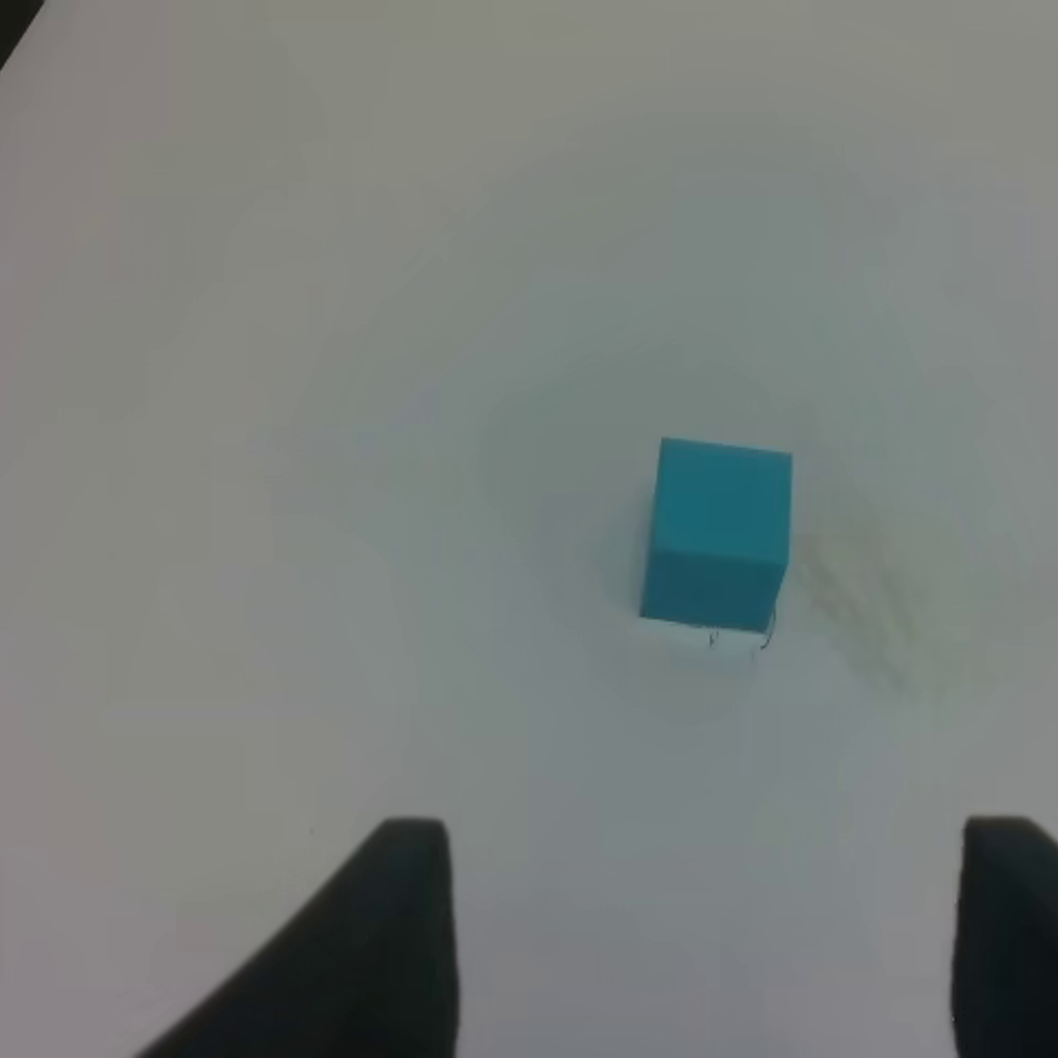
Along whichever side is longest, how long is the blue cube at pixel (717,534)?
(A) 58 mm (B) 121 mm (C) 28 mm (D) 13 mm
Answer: A
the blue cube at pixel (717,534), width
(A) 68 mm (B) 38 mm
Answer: B
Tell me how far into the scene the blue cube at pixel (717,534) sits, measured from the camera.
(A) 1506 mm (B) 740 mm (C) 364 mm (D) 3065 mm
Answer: C
